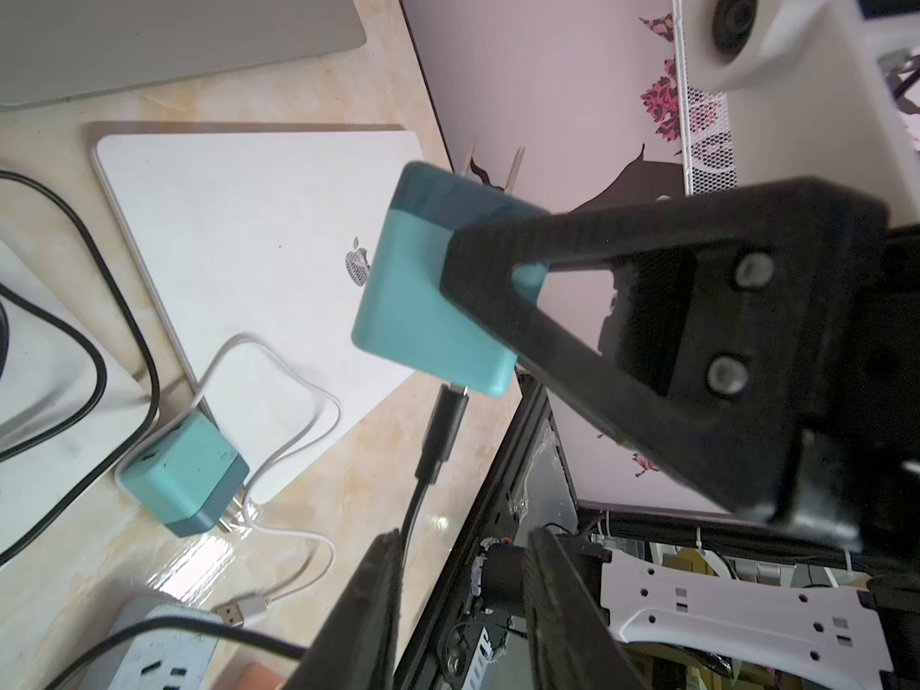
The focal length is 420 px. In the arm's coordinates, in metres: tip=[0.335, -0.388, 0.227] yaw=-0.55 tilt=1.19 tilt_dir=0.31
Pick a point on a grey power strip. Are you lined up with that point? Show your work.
Grey power strip: at (152, 673)
Spot straight below the gripper: (84, 510)
Gap right in the image ≈ 0.033 m
Gap up in the image ≈ -0.067 m
Image right, in the arm's axes = (cos(yaw), sin(yaw)) = (cos(-0.55), sin(-0.55)) = (0.853, -0.523)
Image up, in the arm's axes = (-sin(yaw), cos(yaw)) = (0.523, 0.853)
Move = gap right · image right + gap up · image up = 0.033 · (0.853, -0.523) + (-0.067) · (0.523, 0.853) = (-0.007, -0.074) m
Goal = tip + move = (0.335, -0.388) + (-0.007, -0.074) = (0.328, -0.462) m
Length of the move = √((-0.007)² + (-0.074)²) = 0.074 m
Lined up (within 0.02 m)? 0.074 ≥ 0.02, so no
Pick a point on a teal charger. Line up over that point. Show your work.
Teal charger: at (186, 478)
Spot straight below the gripper: (84, 510)
Gap right in the image ≈ 0.028 m
Gap up in the image ≈ 0.014 m
Image right, in the arm's axes = (cos(yaw), sin(yaw)) = (cos(-0.55), sin(-0.55)) = (0.853, -0.523)
Image up, in the arm's axes = (-sin(yaw), cos(yaw)) = (0.523, 0.853)
Move = gap right · image right + gap up · image up = 0.028 · (0.853, -0.523) + 0.014 · (0.523, 0.853) = (0.031, -0.003) m
Goal = tip + move = (0.335, -0.388) + (0.031, -0.003) = (0.366, -0.391) m
Length of the move = √(0.031² + (-0.003)²) = 0.031 m
Lined up to begin with (within 0.02 m)? 0.031 ≥ 0.02, so no
